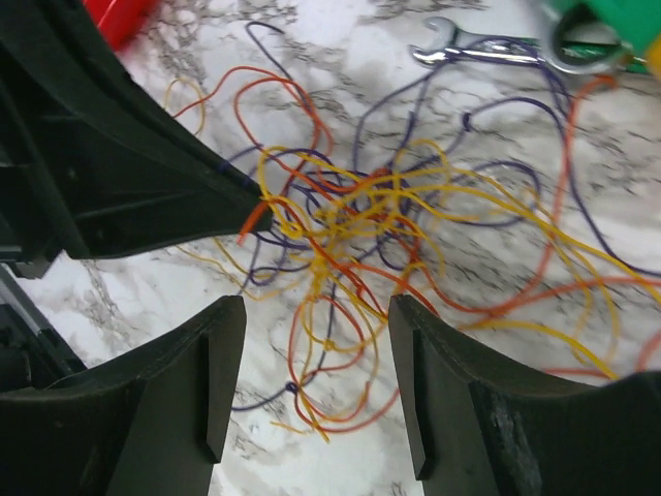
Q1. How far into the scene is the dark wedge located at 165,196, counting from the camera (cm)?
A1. 17.1 cm

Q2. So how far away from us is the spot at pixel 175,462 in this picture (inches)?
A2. 3.3 in

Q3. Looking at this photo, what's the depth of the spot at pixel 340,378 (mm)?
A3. 245 mm

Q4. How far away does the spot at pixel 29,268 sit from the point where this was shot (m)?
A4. 0.157 m

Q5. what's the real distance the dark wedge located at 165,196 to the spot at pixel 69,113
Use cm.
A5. 4.5 cm

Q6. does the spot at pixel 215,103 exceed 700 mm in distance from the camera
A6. no

